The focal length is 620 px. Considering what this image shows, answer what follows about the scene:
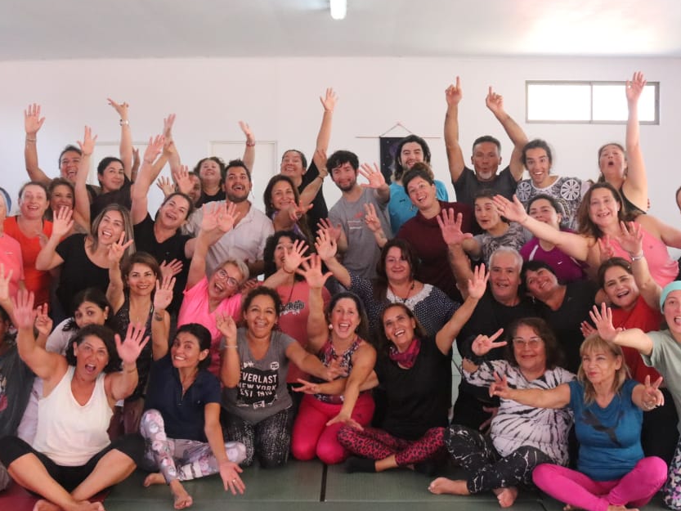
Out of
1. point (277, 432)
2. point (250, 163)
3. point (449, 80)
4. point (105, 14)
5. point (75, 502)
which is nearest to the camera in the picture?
point (75, 502)

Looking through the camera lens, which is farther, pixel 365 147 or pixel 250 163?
pixel 365 147

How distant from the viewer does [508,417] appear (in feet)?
12.3

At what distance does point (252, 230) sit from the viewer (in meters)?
4.99

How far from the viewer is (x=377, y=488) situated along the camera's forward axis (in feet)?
12.4

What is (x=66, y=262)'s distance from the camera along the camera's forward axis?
15.2ft

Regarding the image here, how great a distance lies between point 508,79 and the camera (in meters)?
9.94

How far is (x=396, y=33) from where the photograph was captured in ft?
27.9

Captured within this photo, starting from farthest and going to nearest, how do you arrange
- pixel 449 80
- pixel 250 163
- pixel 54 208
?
pixel 449 80, pixel 250 163, pixel 54 208

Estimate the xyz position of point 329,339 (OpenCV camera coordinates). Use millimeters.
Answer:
(-78, 590, 4366)

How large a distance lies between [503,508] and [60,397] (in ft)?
8.60

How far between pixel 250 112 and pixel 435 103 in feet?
9.86

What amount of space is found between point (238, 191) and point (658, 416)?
11.0 feet

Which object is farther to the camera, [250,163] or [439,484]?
[250,163]

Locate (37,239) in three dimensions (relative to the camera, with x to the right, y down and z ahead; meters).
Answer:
(-2.25, -0.12, 4.67)

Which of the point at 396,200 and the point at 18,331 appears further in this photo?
the point at 396,200

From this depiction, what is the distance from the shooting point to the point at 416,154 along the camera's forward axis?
17.5ft

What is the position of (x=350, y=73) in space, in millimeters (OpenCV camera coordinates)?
(163, -2950, 10016)

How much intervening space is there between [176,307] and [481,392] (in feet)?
7.77

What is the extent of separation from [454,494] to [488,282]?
4.62 feet

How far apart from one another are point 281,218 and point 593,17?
5.16 m

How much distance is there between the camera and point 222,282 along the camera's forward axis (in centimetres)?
429

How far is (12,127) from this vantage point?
1035 cm
